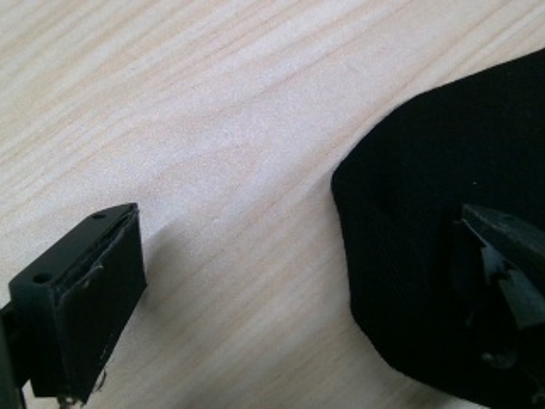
The z-distance from the camera to the spot at pixel [273, 126] is four inches.
Of the spot at pixel [494, 26] and the spot at pixel [472, 103], the one sitting further away is the spot at pixel [494, 26].
The 3D distance between the spot at pixel [17, 244] and the spot at pixel [472, 103] comes to five inches.
The distance from the camera to the spot at pixel [496, 40] is five inches.
The distance between the lens and the spot at pixel [45, 230] is four inches.
The camera sees the spot at pixel [17, 244] at a depth of four inches.
Seen from the camera, the spot at pixel [349, 188] lies at a depth of four inches.
